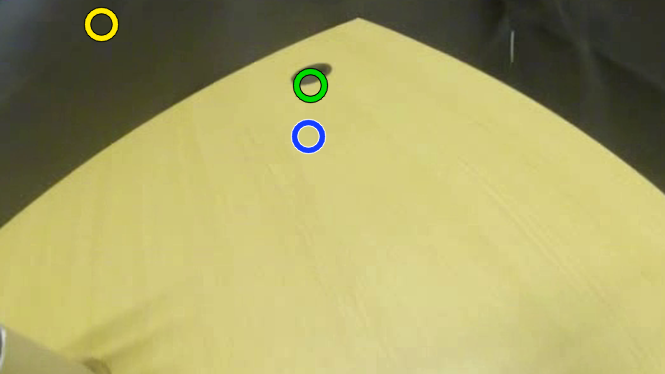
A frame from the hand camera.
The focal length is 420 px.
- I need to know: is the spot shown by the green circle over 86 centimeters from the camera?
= no
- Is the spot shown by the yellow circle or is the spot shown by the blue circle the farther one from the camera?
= spot shown by the yellow circle
